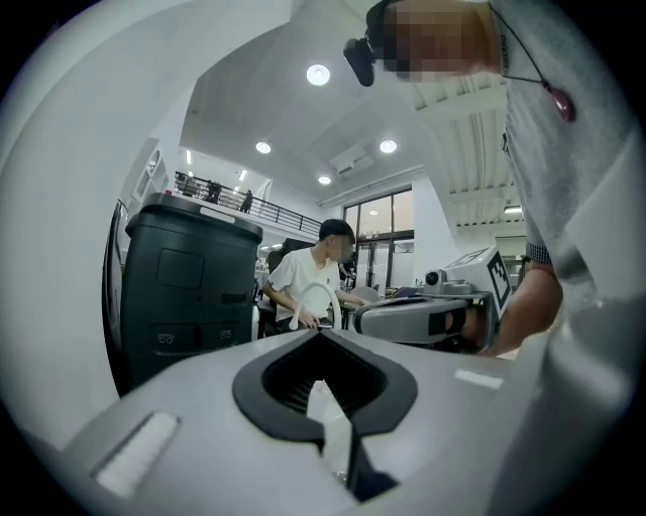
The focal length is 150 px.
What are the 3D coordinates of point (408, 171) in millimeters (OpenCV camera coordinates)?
(2860, -2785, 4262)

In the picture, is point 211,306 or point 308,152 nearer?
point 211,306

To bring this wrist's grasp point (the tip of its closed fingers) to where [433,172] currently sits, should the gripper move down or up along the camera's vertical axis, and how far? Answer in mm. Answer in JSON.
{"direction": "up", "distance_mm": 1171}

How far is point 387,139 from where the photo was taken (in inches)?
139.83

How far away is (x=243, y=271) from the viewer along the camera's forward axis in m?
0.62

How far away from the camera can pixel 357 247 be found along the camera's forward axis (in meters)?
6.22

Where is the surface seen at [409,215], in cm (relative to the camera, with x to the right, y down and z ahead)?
(298.4, -139.5, 468.2)

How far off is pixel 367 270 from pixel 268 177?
542.4cm

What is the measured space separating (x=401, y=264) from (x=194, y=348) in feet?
17.65

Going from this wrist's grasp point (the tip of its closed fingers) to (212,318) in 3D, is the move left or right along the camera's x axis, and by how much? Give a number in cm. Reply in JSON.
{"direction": "left", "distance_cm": 42.8}

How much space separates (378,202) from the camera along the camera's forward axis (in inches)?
224.10

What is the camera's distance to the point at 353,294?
146.2 cm

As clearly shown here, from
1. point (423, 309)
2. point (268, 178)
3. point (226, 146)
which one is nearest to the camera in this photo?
point (423, 309)

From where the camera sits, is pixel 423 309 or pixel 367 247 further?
pixel 367 247

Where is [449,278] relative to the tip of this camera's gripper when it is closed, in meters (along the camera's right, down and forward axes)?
(0.152, -0.025, 0.047)

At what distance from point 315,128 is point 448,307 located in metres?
5.04

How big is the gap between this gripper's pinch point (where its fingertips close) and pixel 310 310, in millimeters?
1007

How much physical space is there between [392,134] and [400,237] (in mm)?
3210

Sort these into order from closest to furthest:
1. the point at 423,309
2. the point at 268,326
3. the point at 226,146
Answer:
the point at 423,309, the point at 268,326, the point at 226,146

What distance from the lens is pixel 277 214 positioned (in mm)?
5998

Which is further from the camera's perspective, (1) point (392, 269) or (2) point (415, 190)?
(1) point (392, 269)

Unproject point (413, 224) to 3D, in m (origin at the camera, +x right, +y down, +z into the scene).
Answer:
(3.021, -1.051, 4.528)

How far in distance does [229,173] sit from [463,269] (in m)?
6.63

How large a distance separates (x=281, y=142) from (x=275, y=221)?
9.640 ft

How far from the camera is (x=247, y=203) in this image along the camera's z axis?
5.32 meters

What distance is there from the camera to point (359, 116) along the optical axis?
118.81 inches

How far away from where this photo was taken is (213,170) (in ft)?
14.49
